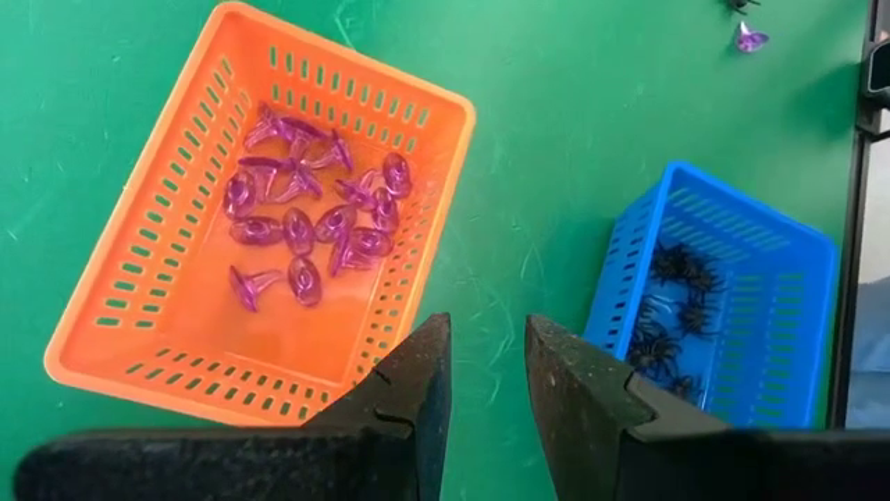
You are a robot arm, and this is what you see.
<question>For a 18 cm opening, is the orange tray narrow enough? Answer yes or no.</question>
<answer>yes</answer>
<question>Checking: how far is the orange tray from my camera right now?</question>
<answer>about 19.8 cm</answer>
